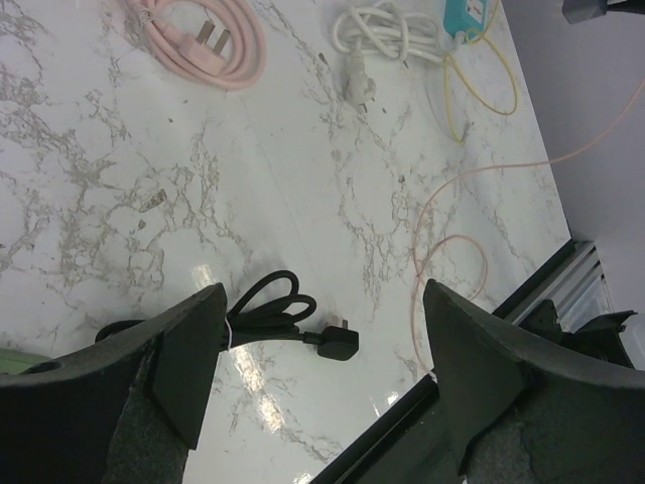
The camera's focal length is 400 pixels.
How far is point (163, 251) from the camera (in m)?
0.322
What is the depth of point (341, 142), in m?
0.431
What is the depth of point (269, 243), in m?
0.375
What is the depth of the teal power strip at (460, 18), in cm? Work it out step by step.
Real size ≈ 5.9 cm
Endpoints: (443, 18), (485, 18)
Apparent size = 485 - 443 = 42 px
Distance from the camera = focal length · real size / apparent size = 400 · 5.9 / 42 = 56.2 cm
